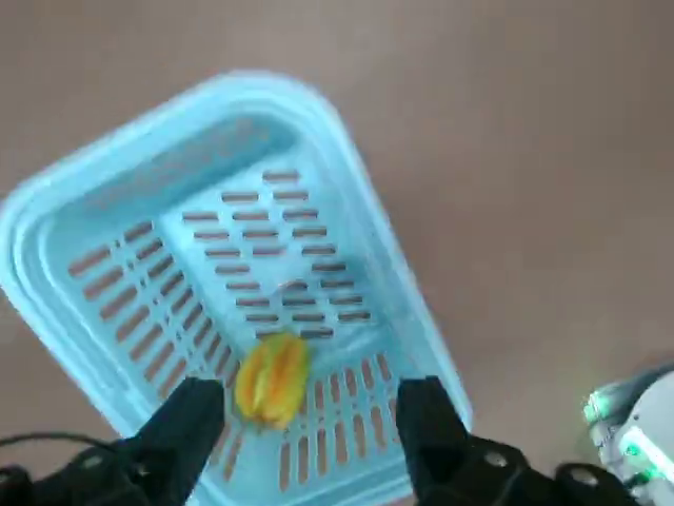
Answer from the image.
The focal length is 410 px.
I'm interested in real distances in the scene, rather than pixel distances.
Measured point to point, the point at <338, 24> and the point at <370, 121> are 3.6 inches apart.
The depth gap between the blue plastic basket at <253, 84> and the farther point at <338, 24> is 6.0 inches.
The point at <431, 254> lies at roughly 17.6 inches from the camera.
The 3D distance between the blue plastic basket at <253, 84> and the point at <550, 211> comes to 13.9 inches.
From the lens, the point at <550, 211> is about 17.3 inches away.
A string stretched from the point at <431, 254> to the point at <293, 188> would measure 6.5 inches.
